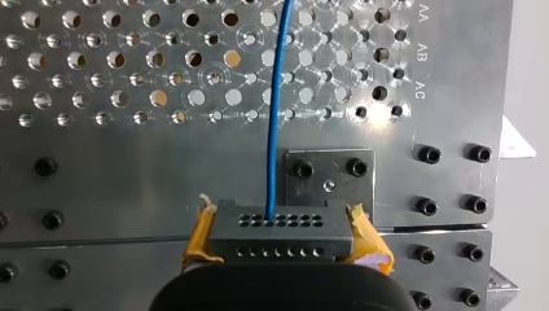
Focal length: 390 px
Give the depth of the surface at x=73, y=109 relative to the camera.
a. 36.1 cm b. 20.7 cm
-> b
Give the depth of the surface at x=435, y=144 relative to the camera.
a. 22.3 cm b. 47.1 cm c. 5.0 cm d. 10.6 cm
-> a
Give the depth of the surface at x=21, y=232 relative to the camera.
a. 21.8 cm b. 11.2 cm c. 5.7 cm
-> a
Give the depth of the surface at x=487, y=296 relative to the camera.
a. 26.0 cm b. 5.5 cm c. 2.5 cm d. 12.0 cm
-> a
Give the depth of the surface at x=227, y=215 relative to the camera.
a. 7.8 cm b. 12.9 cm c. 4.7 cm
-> b
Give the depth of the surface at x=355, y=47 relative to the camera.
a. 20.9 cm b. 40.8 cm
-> a
